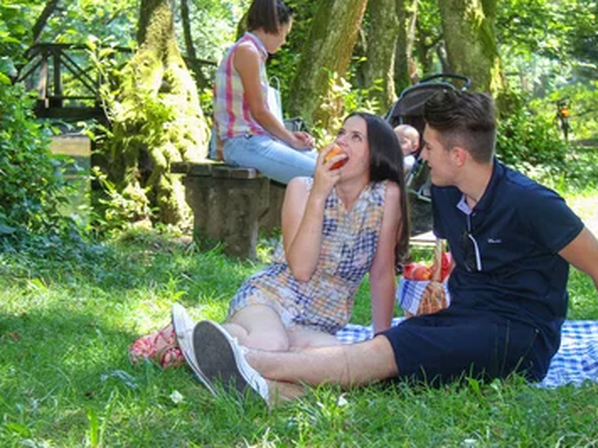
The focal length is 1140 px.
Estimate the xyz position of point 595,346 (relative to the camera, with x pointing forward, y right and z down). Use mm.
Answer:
(5701, 1500, 617)

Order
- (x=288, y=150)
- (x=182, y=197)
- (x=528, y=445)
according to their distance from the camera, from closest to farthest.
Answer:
1. (x=528, y=445)
2. (x=288, y=150)
3. (x=182, y=197)

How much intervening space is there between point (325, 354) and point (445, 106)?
1174 mm

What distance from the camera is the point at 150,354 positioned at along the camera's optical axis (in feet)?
17.0

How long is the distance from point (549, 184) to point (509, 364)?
9.98 meters

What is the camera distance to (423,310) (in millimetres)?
5424

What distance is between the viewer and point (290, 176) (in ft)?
27.5

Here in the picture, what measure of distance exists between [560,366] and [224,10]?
29.2 meters

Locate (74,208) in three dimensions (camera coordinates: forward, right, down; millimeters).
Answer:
(9267, -1808, -128)

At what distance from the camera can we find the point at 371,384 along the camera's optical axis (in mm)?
4716

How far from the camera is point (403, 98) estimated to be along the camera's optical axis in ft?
26.5

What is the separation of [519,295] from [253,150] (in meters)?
3.90

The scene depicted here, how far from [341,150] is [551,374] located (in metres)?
1.42

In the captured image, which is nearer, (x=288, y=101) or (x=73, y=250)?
(x=73, y=250)

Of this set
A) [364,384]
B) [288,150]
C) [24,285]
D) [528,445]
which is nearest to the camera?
[528,445]

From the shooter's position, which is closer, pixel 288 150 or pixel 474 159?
pixel 474 159

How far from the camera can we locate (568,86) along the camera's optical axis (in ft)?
136

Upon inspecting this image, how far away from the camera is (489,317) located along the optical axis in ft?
16.0

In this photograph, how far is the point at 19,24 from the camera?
7.66 m

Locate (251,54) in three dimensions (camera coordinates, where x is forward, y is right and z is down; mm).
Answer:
(8166, -335, -1206)

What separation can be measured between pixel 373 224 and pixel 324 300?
17.3 inches

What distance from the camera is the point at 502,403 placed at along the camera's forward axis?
4.25 meters

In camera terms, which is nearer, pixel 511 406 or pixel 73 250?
pixel 511 406
